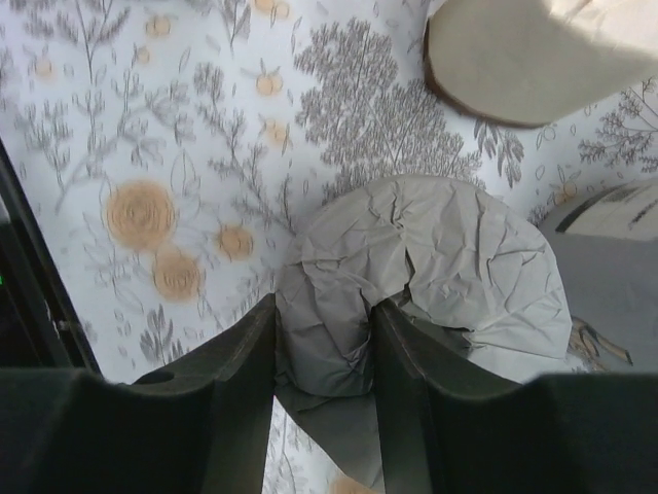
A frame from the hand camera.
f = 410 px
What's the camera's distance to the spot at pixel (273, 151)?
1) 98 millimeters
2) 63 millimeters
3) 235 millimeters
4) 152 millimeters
3
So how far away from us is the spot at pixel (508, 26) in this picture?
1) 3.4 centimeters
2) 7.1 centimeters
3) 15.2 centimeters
3
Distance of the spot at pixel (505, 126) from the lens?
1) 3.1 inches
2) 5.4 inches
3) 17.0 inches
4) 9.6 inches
4
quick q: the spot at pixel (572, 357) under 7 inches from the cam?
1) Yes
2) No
2
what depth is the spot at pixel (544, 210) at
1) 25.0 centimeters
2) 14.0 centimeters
1
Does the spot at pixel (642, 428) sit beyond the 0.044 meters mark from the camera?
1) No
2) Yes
1
